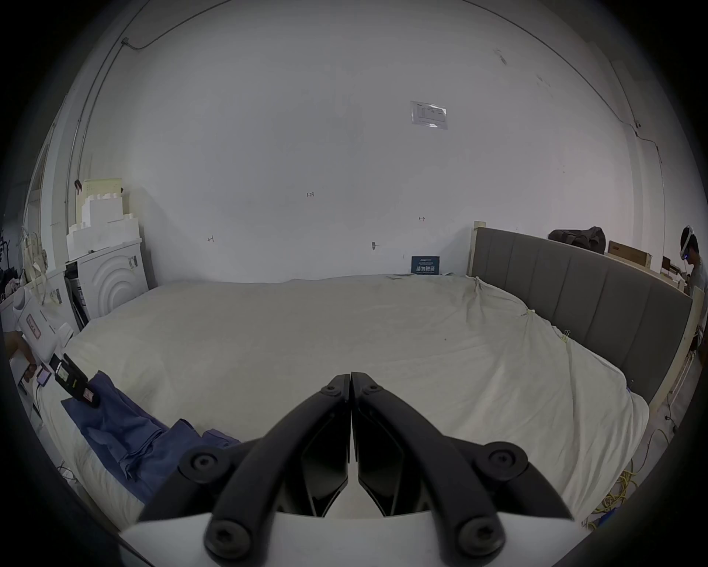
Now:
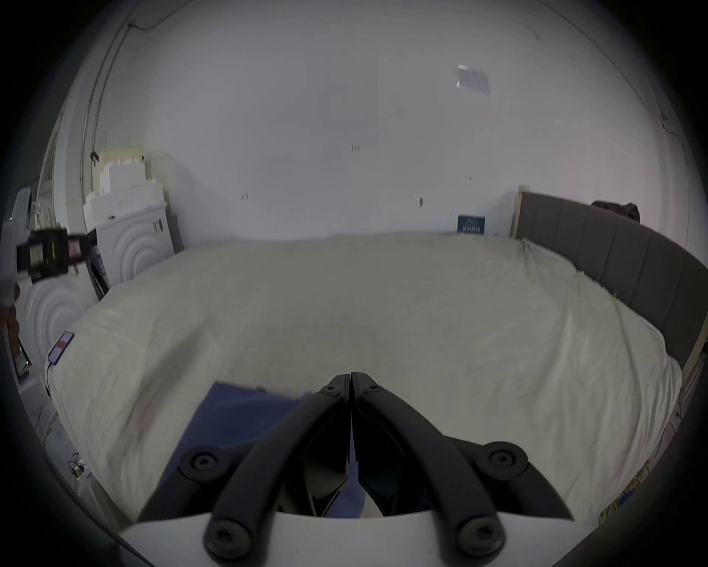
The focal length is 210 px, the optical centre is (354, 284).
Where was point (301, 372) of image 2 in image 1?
[229, 415]
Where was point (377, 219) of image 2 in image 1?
[331, 263]
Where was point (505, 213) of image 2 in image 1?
[460, 250]
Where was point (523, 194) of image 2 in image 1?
[478, 230]
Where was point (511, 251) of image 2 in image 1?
[458, 293]
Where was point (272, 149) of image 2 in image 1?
[235, 195]
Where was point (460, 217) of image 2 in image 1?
[414, 258]
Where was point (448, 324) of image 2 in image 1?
hidden
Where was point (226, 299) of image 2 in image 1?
[184, 346]
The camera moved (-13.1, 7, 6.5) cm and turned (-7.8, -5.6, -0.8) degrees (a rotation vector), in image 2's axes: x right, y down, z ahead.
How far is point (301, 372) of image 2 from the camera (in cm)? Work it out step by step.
Match in image 1: (229, 415)
Lens distortion: too large to triangulate
Depth: about 29.1 cm
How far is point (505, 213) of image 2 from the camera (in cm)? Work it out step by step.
Match in image 1: (460, 250)
Lens distortion: too large to triangulate
Depth: about 99.1 cm
